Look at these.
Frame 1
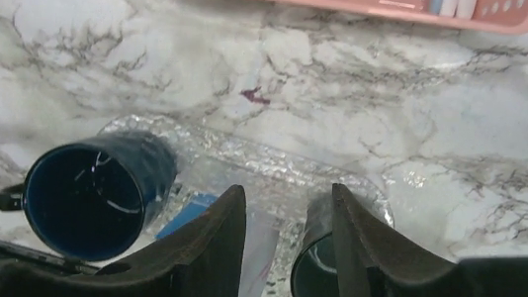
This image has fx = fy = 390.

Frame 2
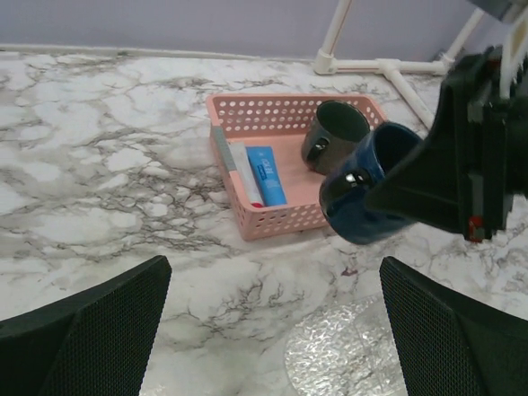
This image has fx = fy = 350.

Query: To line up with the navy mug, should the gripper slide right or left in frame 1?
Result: left
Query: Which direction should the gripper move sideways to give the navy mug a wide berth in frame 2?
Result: left
